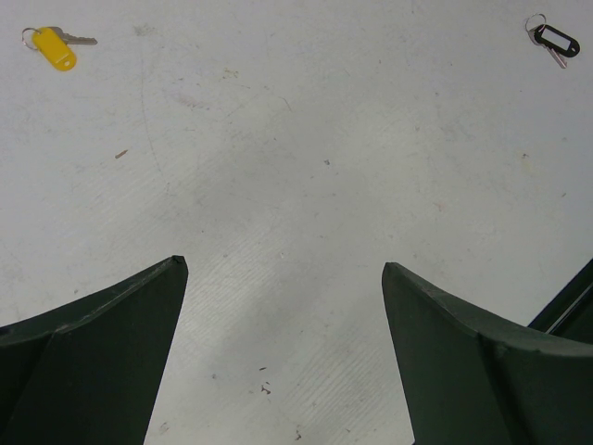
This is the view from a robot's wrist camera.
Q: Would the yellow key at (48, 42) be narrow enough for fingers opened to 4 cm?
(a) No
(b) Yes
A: (b) Yes
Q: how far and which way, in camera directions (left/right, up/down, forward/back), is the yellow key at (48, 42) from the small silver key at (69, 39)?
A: left: 1.7 cm, down: 0.5 cm, back: 0.4 cm
